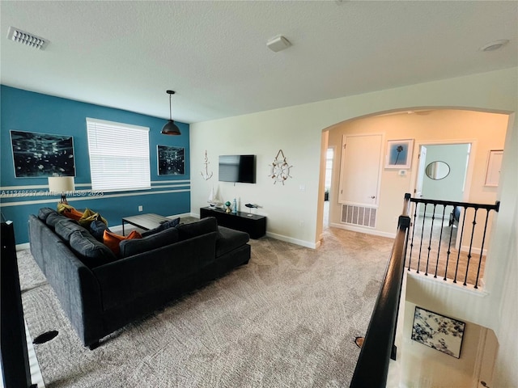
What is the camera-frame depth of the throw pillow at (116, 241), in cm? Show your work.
Edge pixels: (102, 237), (141, 238)
True size across the view ~ 38.3 cm
Apparent size = sqrt((141 - 102)**2 + (238 - 237)**2) = 39 px
Focal length ~ 220 px
Distance = focal length * true size / apparent size = 220 * 38.3 / 39 = 216.1 cm
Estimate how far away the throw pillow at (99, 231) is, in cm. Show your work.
Edge pixels: (91, 221), (108, 230)
True size across the view ~ 21.4 cm
Apparent size = sqrt((108 - 91)**2 + (230 - 221)**2) = 19 px
Distance = focal length * true size / apparent size = 220 * 21.4 / 19 = 247.8 cm
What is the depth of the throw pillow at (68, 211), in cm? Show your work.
Edge pixels: (57, 205), (80, 218)
True size across the view ~ 38.1 cm
Apparent size = sqrt((80 - 57)**2 + (218 - 205)**2) = 26 px
Distance = focal length * true size / apparent size = 220 * 38.1 / 26 = 322.4 cm
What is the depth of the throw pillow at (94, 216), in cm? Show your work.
Edge pixels: (81, 215), (107, 226)
True size across the view ~ 36.8 cm
Apparent size = sqrt((107 - 81)**2 + (226 - 215)**2) = 28 px
Distance = focal length * true size / apparent size = 220 * 36.8 / 28 = 289.1 cm
